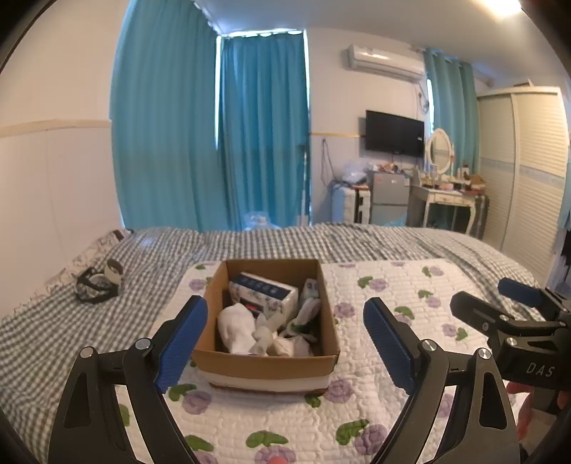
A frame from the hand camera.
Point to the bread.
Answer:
no bread visible
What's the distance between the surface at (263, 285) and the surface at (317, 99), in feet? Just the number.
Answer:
7.2
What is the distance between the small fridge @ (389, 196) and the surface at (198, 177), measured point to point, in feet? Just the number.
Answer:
5.5
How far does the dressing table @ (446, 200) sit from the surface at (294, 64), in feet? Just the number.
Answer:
7.0
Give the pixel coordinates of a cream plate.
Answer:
not found
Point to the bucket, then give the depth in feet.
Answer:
bucket not visible
